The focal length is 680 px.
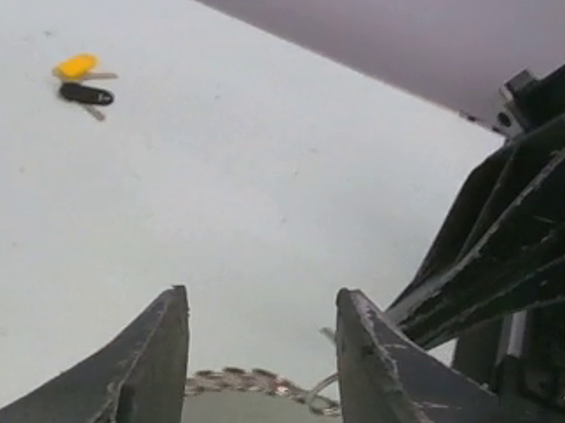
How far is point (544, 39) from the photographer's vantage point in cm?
75.7

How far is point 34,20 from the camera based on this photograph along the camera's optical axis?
69.4 centimetres

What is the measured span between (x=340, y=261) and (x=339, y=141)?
0.161 meters

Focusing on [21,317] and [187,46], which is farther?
[187,46]

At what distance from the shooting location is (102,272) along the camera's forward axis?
1.618 ft

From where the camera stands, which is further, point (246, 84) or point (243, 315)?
point (246, 84)

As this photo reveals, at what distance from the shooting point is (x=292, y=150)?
64.8 cm

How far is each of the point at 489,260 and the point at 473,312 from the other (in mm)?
16

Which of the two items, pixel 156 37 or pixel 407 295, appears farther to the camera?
pixel 156 37

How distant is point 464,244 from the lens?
0.207 meters

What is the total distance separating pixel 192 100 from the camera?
66.5cm

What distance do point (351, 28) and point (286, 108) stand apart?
0.193 m

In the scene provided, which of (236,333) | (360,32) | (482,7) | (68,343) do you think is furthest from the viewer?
(360,32)

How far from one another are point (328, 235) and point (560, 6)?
1.262 feet

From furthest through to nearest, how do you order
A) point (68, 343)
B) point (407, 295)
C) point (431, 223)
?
point (431, 223)
point (68, 343)
point (407, 295)

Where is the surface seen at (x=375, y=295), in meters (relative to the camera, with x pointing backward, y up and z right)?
(-0.547, -0.067, 0.075)

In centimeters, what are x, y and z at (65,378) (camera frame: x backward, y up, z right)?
(-9.3, -2.3, -3.0)

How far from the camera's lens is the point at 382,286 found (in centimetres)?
55.7

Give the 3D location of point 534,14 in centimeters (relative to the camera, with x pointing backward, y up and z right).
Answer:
(-74.7, 21.4, 27.4)

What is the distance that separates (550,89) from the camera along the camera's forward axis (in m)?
0.215

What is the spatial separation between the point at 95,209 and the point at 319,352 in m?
0.207

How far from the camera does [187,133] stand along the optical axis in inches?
24.74

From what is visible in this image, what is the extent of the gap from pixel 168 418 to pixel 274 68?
0.655 m
